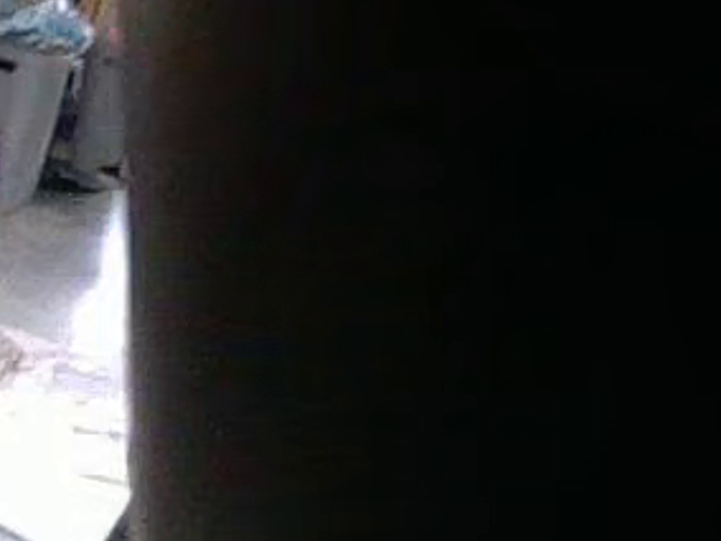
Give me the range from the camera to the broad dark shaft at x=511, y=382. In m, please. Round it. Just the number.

0.06

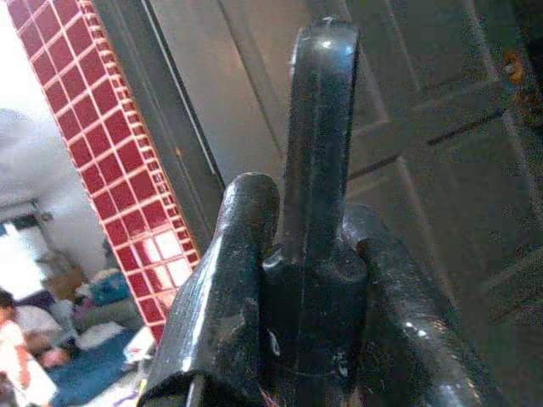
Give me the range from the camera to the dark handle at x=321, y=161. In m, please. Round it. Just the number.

0.06

